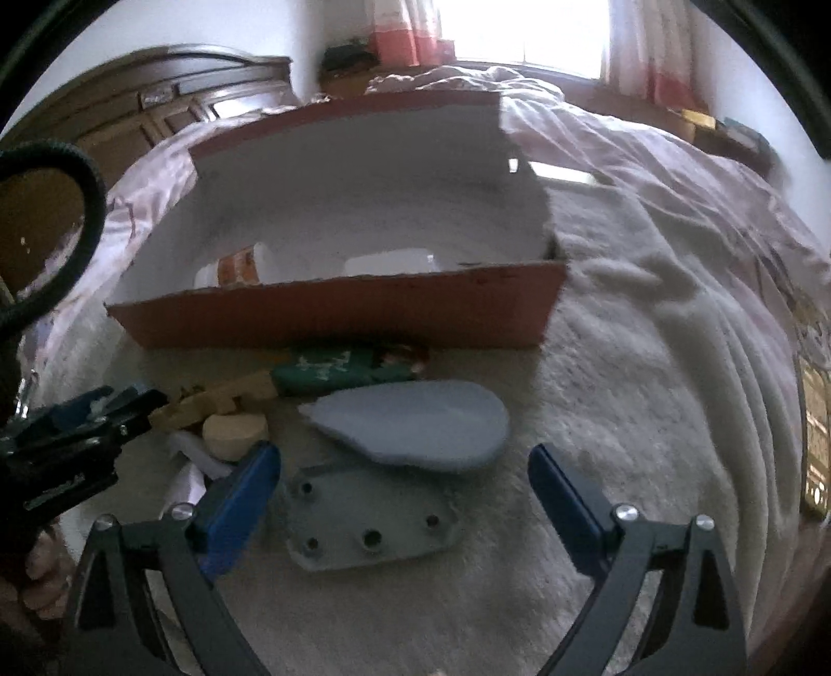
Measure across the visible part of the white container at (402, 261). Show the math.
Physical span ~ 4.8 cm
Edges: (344, 264), (434, 259)
Span in pixels = sqrt((434 - 344)**2 + (264 - 259)**2) = 90 px
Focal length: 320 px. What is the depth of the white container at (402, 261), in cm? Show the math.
Distance from the camera = focal length * physical span / span in pixels = 320 * 4.8 / 90 = 17.1 cm
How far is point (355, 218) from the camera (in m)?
0.225
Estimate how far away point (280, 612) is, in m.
0.091
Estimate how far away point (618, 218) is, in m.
0.204
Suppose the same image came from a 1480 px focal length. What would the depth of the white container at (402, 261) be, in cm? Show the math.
Distance from the camera = focal length * physical span / span in pixels = 1480 * 4.8 / 90 = 78.9 cm
